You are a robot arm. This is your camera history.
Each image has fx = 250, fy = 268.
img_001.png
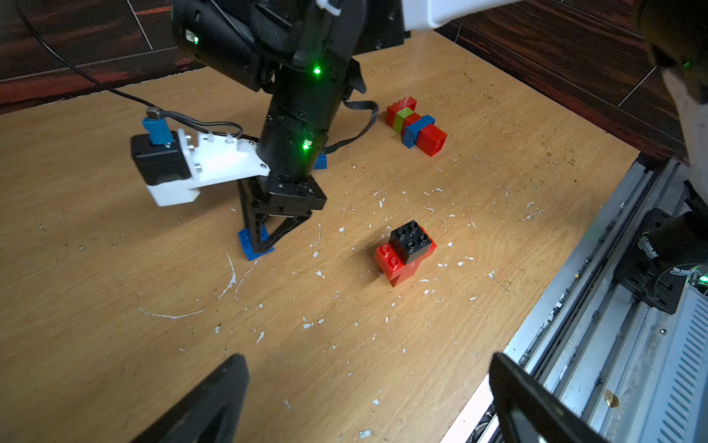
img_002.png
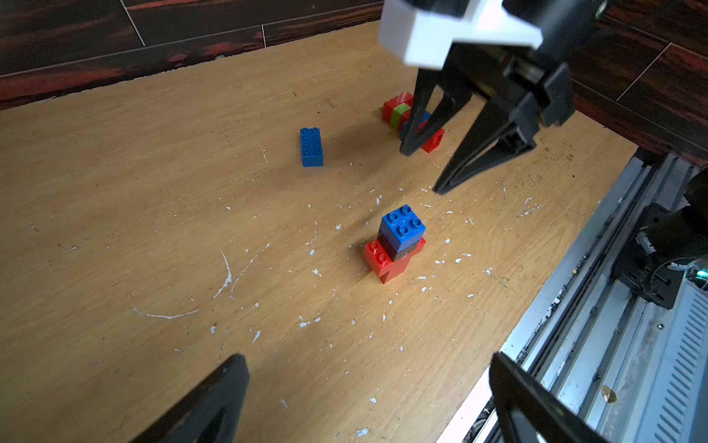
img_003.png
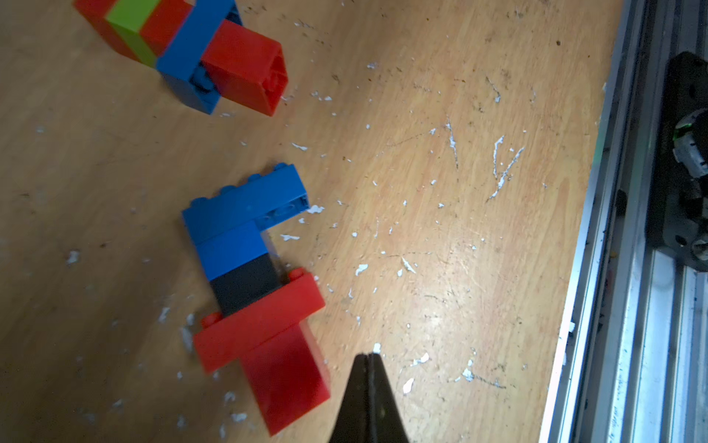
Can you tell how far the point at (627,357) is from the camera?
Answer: 18 cm
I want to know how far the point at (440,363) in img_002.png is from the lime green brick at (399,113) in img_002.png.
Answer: 37 cm
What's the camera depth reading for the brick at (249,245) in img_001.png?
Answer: 29 cm
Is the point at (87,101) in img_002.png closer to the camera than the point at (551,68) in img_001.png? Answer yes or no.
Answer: yes
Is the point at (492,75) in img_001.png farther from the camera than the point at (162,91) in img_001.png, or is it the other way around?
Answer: the point at (492,75) in img_001.png
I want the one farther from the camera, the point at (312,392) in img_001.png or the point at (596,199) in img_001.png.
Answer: the point at (596,199) in img_001.png
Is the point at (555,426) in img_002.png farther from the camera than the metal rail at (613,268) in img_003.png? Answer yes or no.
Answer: no
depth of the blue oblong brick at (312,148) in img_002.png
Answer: 38 cm
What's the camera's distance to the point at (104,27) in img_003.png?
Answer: 15 cm
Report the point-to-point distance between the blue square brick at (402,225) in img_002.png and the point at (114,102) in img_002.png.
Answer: 52 cm
